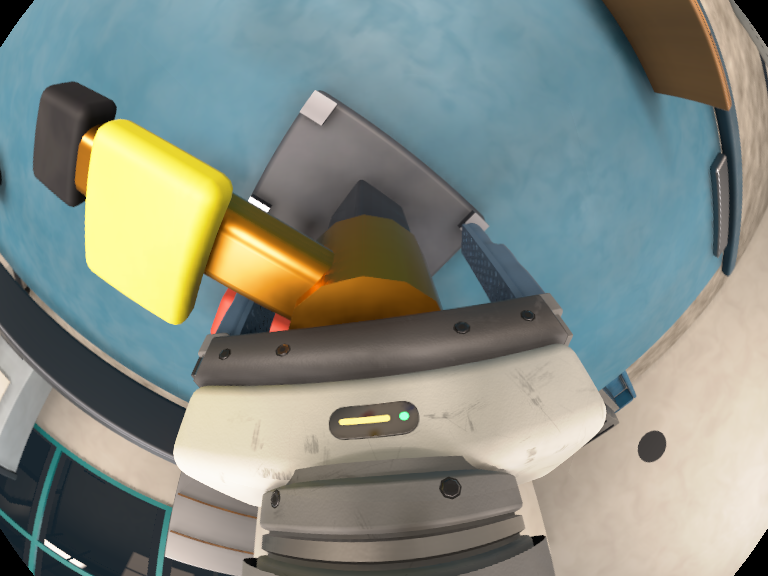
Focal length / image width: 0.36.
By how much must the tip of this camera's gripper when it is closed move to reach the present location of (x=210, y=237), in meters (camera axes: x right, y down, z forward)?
(-0.034, 0.011, -0.107)

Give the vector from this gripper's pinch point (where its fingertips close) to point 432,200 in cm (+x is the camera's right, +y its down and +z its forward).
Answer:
(4.0, -3.6, 1.4)

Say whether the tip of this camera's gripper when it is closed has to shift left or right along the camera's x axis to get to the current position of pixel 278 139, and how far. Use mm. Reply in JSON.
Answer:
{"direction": "left", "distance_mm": 64}

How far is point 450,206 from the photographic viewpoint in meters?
0.179

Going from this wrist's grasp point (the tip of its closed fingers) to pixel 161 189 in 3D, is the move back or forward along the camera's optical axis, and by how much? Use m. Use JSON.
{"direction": "back", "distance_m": 0.120}

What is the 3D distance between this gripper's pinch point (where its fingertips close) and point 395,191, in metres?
0.044

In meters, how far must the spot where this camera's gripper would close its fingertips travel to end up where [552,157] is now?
0.163

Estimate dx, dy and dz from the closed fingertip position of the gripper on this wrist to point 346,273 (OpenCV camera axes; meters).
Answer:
(-0.003, 0.019, -0.089)

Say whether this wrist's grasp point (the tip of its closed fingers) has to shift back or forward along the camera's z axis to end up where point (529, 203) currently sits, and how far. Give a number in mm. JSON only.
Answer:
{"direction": "forward", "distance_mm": 33}

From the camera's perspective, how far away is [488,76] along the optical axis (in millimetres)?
137

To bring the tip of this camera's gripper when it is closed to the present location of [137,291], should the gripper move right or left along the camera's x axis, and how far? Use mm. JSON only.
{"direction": "left", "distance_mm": 64}

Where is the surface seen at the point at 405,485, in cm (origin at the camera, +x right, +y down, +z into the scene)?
(0.3, 3.1, 3.5)

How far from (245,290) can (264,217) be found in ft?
0.074

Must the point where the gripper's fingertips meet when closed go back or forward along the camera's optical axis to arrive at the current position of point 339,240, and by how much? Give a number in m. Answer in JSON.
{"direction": "back", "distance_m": 0.071}

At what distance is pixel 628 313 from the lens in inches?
11.47

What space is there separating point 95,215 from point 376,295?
84 mm

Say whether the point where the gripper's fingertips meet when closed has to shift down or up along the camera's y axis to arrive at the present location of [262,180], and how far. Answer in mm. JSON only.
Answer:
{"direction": "up", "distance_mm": 48}

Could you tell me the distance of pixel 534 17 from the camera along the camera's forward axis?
10.3cm

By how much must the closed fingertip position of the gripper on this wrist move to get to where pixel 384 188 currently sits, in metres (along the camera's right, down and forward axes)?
(0.008, -0.042, 0.007)
